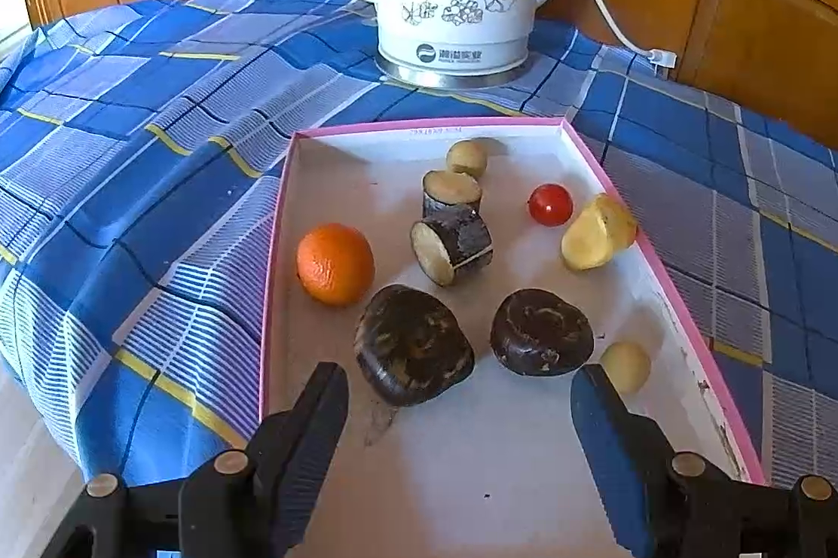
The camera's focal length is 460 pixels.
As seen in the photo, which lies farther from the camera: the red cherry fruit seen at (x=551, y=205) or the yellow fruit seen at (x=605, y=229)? red cherry fruit
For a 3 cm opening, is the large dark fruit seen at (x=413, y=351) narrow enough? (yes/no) no
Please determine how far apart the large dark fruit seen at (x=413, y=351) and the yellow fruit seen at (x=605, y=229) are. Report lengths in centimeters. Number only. 11.1
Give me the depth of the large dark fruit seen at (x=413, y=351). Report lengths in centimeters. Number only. 17.8
